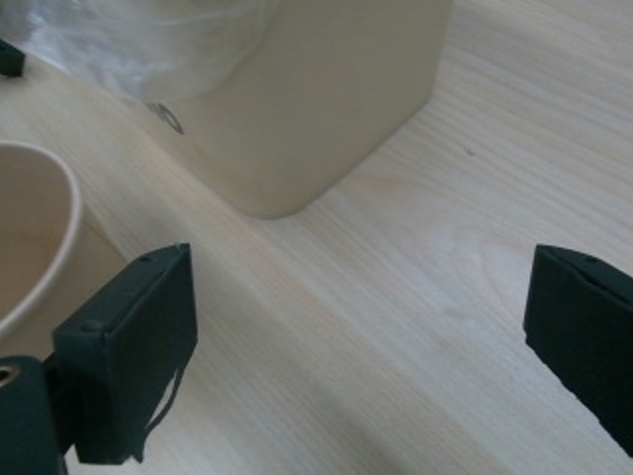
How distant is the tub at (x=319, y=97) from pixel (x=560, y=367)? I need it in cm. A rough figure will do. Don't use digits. twelve centimetres
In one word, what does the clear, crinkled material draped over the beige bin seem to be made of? Plastic
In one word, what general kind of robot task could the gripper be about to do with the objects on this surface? Grasping
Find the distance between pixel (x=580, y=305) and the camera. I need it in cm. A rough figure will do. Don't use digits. eight centimetres
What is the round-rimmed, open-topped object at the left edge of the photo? It is an open container that looks like a cup or small tub.
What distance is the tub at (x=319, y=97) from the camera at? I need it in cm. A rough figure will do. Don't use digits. sixteen centimetres
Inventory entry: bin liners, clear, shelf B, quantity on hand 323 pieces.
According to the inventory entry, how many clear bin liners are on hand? 323 pieces
